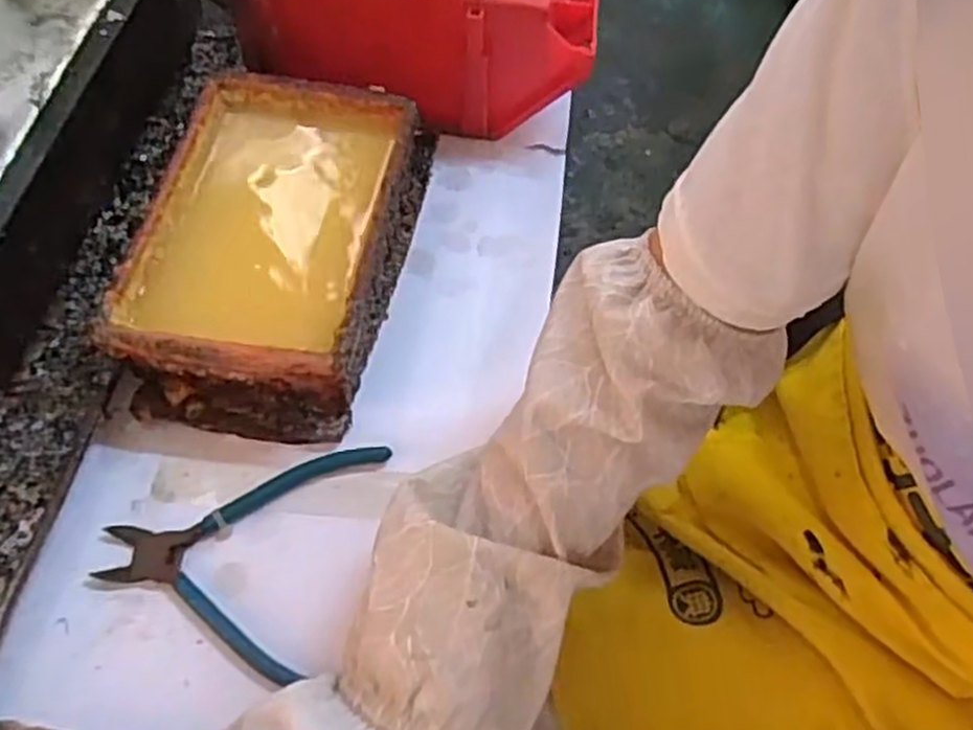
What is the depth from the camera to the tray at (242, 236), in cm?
49.6
